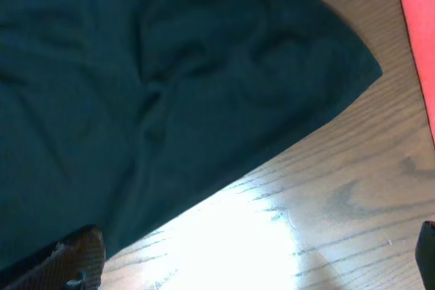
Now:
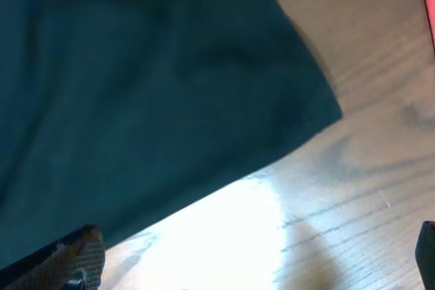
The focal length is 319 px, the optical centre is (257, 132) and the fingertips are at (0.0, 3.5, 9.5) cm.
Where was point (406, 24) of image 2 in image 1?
[404, 94]
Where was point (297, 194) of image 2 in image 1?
[311, 226]
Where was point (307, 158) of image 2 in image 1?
[321, 195]
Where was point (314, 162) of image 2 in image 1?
[327, 200]
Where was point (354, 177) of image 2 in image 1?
[360, 215]
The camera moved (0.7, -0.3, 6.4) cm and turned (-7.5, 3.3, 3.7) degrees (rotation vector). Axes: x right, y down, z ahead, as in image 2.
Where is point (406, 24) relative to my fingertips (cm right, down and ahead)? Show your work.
In image 1: (404, 94)
Lens distortion: small
Corrected for the turn = (404, 94) rotated by (7.5, -3.3, -3.7) degrees = (382, 43)
Parallax in x = 382 - 406 = -24 px
Pixels from centre = 382 - 257 = 125 px
Depth = (focal length * move right - pixels from centre * move ahead) / parallax = (319 * 0.7 - 125 * 6.4) / (-24) = (223.3 - 800) / (-24) = -576.7 / (-24) = 24.0 cm
Right of the camera ~ 11.3 cm
Down from the camera ~ -8.3 cm
From the fingertips = (right, down, depth) - fingertips = (11.3, -8.3, 24.0) - (0.0, 3.5, 9.5) = (11.3, -11.8, 14.5) cm
Between the fingers? no
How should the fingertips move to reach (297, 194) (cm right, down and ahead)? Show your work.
In image 1: (311, 226)
Lens distortion: small
Corrected for the turn = (311, 226) rotated by (7.5, -3.3, -3.7) degrees = (295, 179)
Parallax in y = 179 - 194 = -15 px
Pixels from centre = 179 - 132 = 47 px
Depth = (focal length * move down - pixels from centre * move ahead) / parallax = (319 * (-0.3) - 47 * 6.4) / (-15) = (-95.7 - 300.8) / (-15) = -396.5 / (-15) = 26.4 cm
Right of the camera = (x - centre x) * depth / focal length = (297 - 257) * 26.4 / 319 = 3.3 cm
Down from the camera = (y - centre y) * depth / focal length = (194 - 132) * 26.4 / 319 = 5.1 cm
From the fingertips = (right, down, depth) - fingertips = (3.3, 5.1, 26.4) - (0.0, 3.5, 9.5) = (3.3, 1.6, 16.9) cm
Between the fingers? no
